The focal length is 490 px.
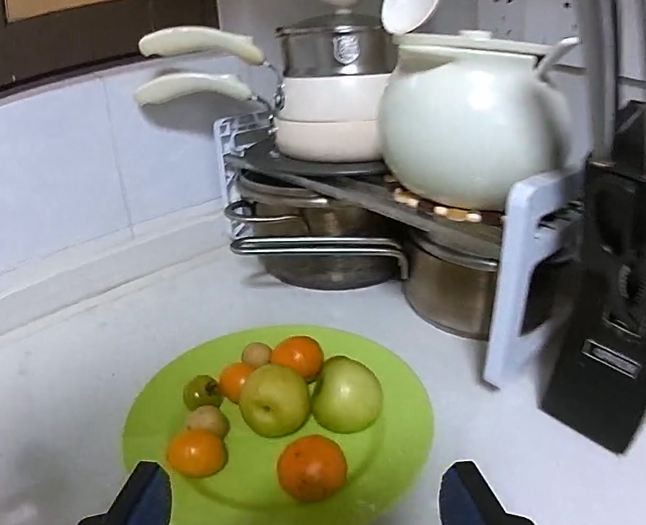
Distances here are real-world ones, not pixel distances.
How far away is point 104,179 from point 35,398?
264mm

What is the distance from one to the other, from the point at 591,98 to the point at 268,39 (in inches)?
17.59

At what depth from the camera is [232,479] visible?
29.4 cm

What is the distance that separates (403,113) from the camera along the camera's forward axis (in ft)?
1.135

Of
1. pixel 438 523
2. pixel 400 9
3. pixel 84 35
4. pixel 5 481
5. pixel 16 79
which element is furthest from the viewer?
pixel 84 35

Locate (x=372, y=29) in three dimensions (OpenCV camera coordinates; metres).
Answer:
(0.049, -0.228, 0.439)

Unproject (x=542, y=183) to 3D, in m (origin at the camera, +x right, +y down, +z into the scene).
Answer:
(0.141, -0.054, 0.294)

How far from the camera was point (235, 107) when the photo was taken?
59.5cm

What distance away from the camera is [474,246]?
1.081 feet

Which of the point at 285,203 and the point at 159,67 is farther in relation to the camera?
the point at 159,67

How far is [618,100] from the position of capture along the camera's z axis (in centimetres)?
22.1

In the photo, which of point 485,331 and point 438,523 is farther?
point 485,331

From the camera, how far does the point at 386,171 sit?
444 mm

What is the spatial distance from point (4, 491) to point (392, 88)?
423 mm

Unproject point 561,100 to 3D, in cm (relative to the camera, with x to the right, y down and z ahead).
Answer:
(17.4, -12.4, 32.0)

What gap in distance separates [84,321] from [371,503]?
380mm

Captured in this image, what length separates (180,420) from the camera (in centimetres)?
34.0

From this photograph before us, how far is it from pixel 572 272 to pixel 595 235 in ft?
0.595

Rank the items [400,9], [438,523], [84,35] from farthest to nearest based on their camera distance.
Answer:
1. [84,35]
2. [400,9]
3. [438,523]

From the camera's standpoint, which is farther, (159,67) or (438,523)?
(159,67)

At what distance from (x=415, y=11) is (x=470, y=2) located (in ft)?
0.419

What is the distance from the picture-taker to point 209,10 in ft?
1.945

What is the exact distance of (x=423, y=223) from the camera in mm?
361
